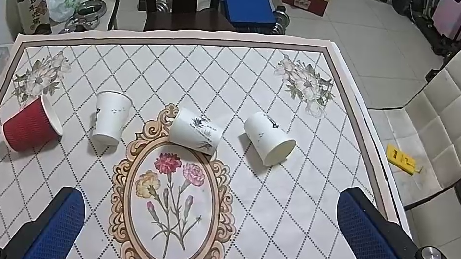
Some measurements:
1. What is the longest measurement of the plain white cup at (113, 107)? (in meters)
0.102 meters end to end.
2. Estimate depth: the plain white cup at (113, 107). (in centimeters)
The plain white cup at (113, 107) sits about 54.7 centimeters away.
